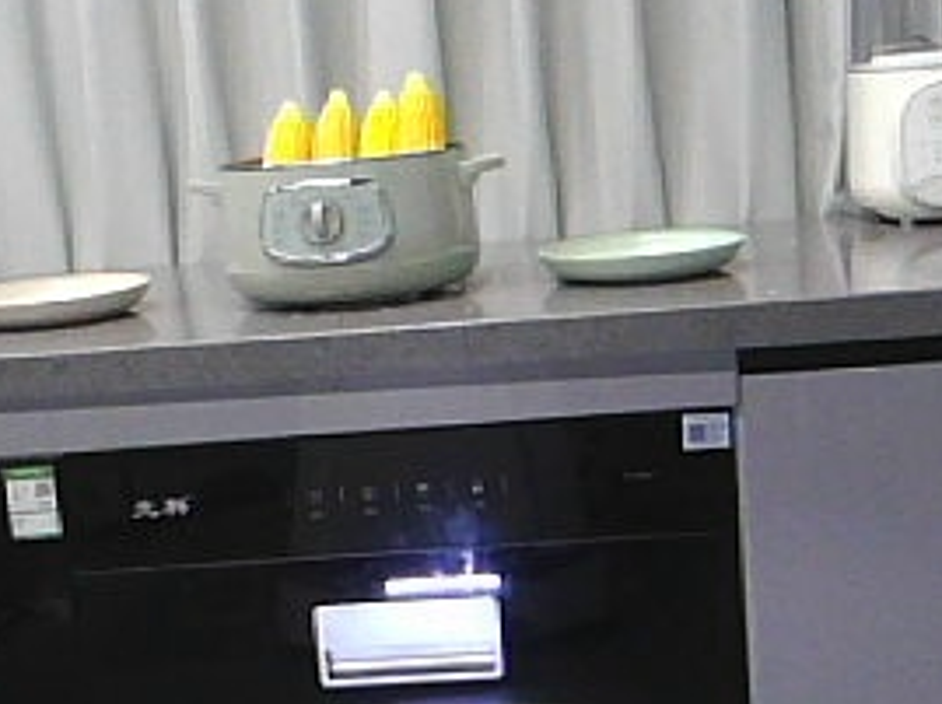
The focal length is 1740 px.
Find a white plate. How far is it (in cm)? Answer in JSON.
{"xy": [681, 250], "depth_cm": 170.4}
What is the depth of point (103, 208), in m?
2.093
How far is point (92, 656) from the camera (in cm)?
154.9
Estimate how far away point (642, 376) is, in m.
1.467
